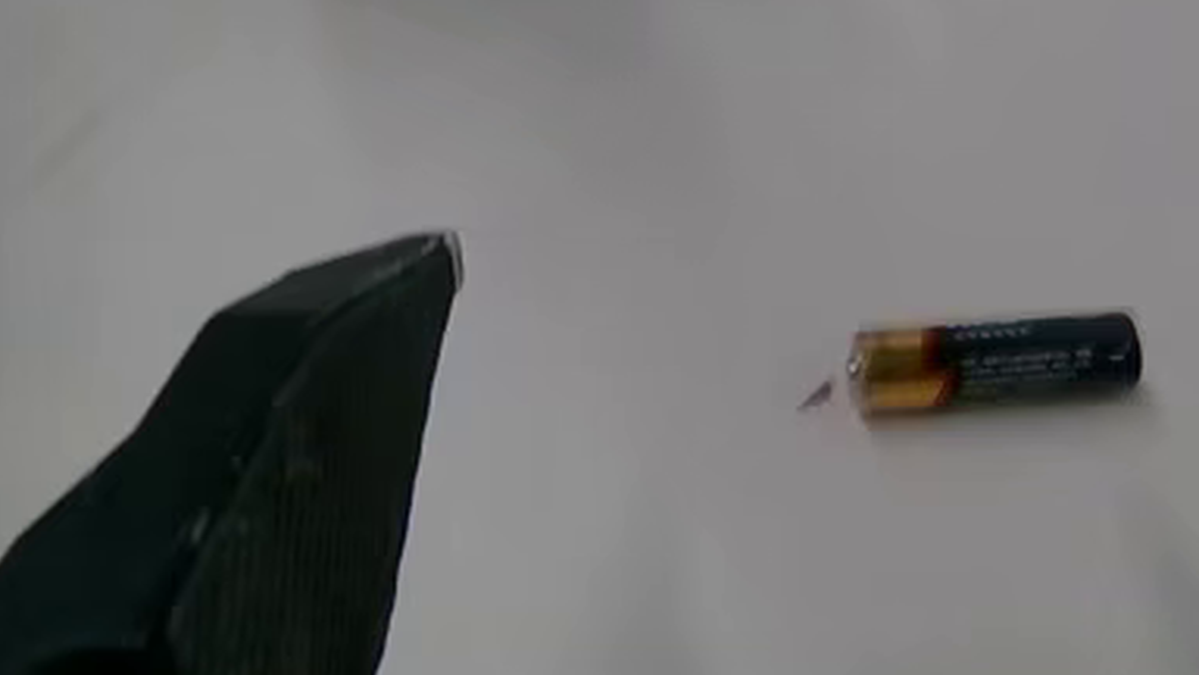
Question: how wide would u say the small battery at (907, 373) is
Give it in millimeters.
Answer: The true width of the small battery at (907, 373) is 13mm.

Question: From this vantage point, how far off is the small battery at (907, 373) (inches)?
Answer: The distance between the lens and the small battery at (907, 373) is 8.1in.

